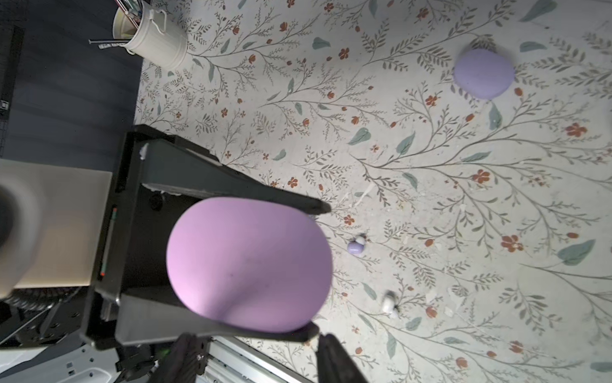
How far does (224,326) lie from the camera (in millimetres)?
98

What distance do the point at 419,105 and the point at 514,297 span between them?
234mm

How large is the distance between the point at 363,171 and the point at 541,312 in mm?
234

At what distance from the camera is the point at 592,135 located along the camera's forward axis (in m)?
0.344

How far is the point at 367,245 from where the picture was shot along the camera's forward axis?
1.372 ft

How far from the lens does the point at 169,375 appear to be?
6.9 centimetres

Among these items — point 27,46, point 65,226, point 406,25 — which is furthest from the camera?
point 27,46

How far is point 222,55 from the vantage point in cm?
54.2

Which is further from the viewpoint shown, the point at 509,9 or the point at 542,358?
the point at 509,9

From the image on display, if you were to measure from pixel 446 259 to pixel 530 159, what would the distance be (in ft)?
0.446

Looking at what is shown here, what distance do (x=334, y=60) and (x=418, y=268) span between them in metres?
0.305

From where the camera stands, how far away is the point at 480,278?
0.370 metres

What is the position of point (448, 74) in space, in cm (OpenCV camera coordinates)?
(17.6, -13.8, 39.4)

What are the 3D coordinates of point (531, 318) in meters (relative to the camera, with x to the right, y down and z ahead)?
(0.237, 0.127, 0.351)

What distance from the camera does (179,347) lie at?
0.080 meters

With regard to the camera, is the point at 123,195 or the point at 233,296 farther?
the point at 123,195

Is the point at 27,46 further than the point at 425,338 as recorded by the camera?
Yes

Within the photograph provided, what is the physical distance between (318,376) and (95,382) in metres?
0.484

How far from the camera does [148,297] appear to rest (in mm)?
108

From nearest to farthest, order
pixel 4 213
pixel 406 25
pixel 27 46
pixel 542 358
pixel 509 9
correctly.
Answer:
pixel 4 213 → pixel 542 358 → pixel 509 9 → pixel 406 25 → pixel 27 46

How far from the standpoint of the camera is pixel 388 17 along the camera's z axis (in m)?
0.426

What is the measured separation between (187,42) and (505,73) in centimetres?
55.7

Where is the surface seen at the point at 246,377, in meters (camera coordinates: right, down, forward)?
(-0.106, 0.298, 0.477)
